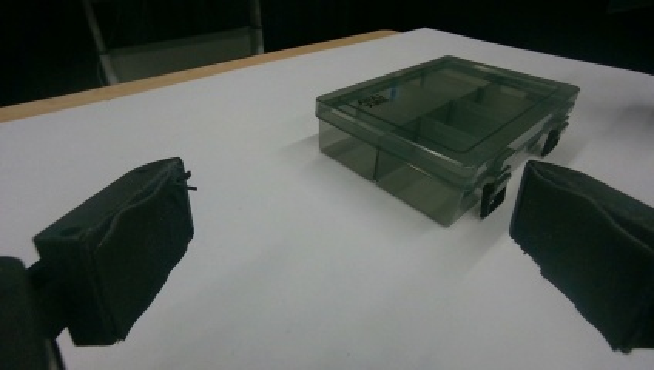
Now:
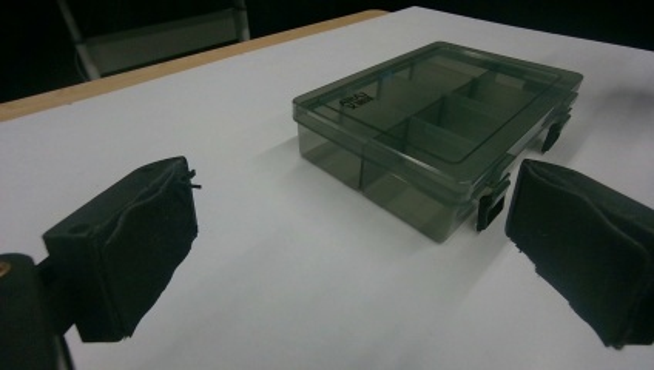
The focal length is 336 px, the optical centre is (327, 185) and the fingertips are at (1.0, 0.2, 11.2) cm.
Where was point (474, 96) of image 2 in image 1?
[479, 102]
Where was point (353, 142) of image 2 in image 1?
[372, 135]
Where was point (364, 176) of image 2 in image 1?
[379, 168]
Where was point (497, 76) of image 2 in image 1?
[501, 87]
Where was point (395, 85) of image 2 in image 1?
[408, 90]
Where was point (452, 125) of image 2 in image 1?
[459, 124]
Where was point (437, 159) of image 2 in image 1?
[445, 148]
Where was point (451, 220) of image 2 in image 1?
[457, 204]
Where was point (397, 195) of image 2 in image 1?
[409, 185]
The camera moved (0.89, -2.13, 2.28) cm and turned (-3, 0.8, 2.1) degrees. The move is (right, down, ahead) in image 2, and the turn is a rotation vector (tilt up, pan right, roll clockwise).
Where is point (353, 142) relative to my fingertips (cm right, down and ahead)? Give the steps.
Same point in image 1: (372, 135)
Lens distortion: small
With the camera's turn undone = (372, 135) rotated by (3, -0.8, -2.1) degrees = (365, 115)
Parallax in y = 115 - 142 = -27 px
Pixels from centre = 115 - 185 = -70 px
Depth = (focal length · move down - pixels from centre · move ahead) / parallax = (336 · (-2.13) - (-70) · 2.28) / (-27) = (-715.68 - (-159.6)) / (-27) = -556.08 / (-27) = 20.6 cm
Right of the camera = (x - centre x) · depth / focal length = (353 - 327) · 20.6 / 336 = 1.6 cm
Down from the camera = (y - centre y) · depth / focal length = (142 - 185) · 20.6 / 336 = -2.6 cm
Offset = (right, down, depth) - fingertips = (1.6, -2.6, 20.6) - (1.0, 0.2, 11.2) = (0.6, -2.8, 9.4) cm
Is that point where the fingertips would close? no
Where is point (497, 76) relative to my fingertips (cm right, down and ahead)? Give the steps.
Same point in image 1: (501, 87)
Lens distortion: small
With the camera's turn undone = (501, 87) rotated by (3, -0.8, -2.1) degrees = (494, 62)
Parallax in y = 62 - 76 = -14 px
Pixels from centre = 62 - 185 = -123 px
Depth = (focal length · move down - pixels from centre · move ahead) / parallax = (336 · (-2.13) - (-123) · 2.28) / (-14) = (-715.68 - (-280.44)) / (-14) = -435.24 / (-14) = 31.1 cm
Right of the camera ≈ 15.9 cm
Down from the camera ≈ -10.2 cm
Offset = (right, down, depth) - fingertips = (15.9, -10.2, 31.1) - (1.0, 0.2, 11.2) = (14.9, -10.4, 19.9) cm
Is that point where the fingertips would close? no
